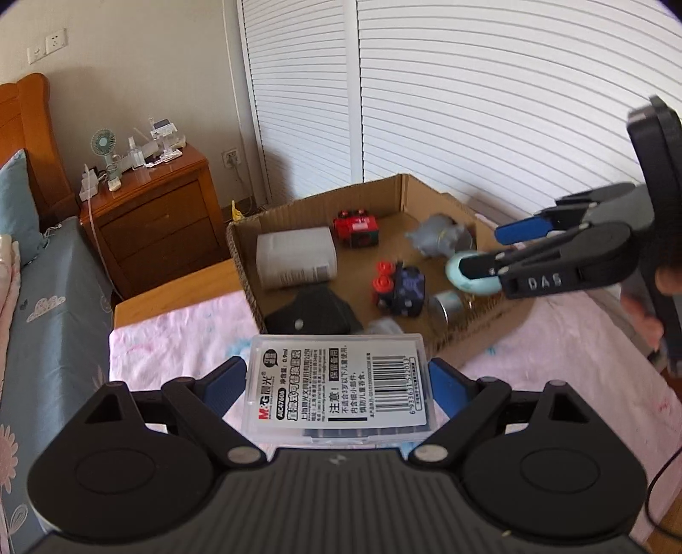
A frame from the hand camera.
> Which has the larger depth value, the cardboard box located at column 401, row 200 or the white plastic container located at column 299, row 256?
The cardboard box is further.
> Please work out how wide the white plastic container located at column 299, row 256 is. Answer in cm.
Close to 8.3 cm.
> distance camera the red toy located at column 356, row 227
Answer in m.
0.380 m or so.
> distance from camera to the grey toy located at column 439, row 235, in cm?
That's 33.3 cm.
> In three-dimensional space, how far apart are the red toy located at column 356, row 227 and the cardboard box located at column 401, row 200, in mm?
About 110 mm.
